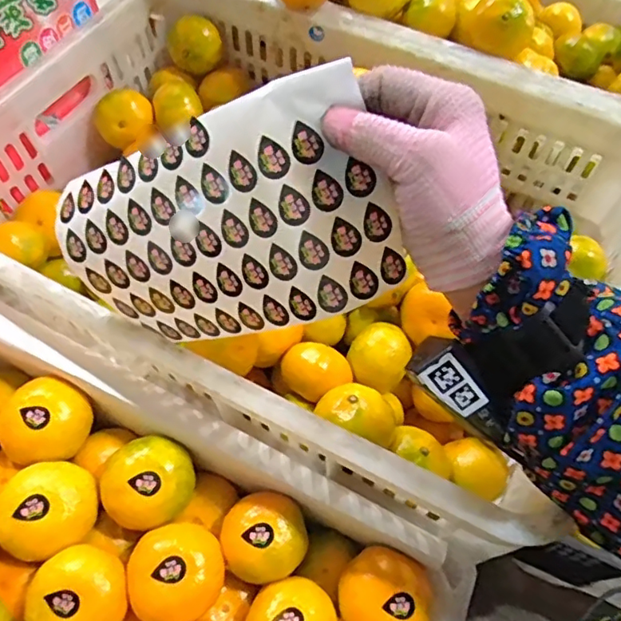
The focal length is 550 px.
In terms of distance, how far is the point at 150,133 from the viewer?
627mm

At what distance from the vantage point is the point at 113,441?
0.456 meters

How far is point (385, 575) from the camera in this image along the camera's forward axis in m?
0.398

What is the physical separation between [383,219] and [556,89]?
32.5 centimetres

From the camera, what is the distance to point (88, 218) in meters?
0.356

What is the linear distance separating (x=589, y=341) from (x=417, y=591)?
9.05 inches

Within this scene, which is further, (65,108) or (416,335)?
(65,108)

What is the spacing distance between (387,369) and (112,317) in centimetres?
23.4

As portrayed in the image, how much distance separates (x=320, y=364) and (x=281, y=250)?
0.599ft

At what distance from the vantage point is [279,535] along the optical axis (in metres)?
0.405

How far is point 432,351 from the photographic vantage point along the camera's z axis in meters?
0.309

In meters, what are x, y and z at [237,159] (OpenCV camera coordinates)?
(-0.040, -0.083, 0.301)

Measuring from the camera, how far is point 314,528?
0.456 metres

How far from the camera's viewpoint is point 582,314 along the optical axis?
29.1 centimetres

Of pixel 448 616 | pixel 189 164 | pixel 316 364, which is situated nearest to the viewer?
pixel 189 164

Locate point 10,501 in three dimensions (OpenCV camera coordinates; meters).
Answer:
(-0.217, 0.139, 0.397)

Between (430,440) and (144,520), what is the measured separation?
233 millimetres

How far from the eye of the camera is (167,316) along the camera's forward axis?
0.379m

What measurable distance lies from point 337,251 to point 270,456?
0.629 ft

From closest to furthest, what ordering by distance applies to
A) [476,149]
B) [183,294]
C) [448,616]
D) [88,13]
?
[476,149], [183,294], [448,616], [88,13]

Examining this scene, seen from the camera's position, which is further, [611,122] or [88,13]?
[88,13]

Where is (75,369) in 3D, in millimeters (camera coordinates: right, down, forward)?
(-185, 46, 430)

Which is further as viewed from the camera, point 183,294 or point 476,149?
point 183,294
